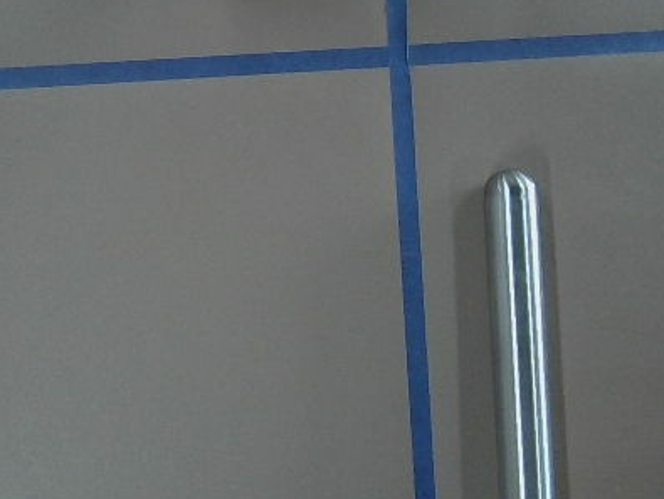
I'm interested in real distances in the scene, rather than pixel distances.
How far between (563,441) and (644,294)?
0.079 meters

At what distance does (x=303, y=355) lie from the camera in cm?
37.0

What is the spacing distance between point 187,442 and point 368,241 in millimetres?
127

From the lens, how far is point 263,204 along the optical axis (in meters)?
0.362

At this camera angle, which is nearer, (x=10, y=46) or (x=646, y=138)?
(x=10, y=46)

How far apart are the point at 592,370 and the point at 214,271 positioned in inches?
7.30

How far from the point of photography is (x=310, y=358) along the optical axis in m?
0.371

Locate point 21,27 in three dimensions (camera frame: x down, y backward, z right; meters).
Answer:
(-0.101, -0.346, -0.142)

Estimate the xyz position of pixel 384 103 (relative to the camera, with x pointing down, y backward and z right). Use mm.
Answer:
(-68, -363, 24)

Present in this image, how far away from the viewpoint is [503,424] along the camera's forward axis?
1.222 feet

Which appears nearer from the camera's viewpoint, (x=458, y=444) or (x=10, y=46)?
(x=10, y=46)

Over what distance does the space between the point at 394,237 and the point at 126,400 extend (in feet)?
0.478

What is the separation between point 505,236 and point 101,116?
0.634 ft

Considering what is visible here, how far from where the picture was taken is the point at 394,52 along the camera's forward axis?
36.2 cm

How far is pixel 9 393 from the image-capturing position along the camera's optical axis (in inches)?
14.18

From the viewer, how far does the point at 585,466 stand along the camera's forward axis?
38.6 cm

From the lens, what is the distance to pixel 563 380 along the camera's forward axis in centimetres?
38.2

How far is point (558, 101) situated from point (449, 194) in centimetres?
6.8

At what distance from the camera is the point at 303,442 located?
374 mm

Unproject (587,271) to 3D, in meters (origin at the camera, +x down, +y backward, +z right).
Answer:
(0.010, -0.378, 0.121)
